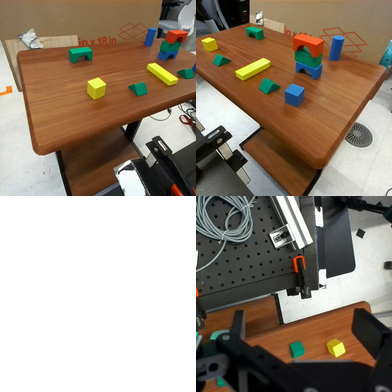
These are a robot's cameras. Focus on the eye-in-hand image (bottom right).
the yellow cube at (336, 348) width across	42 mm
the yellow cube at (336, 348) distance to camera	491 mm
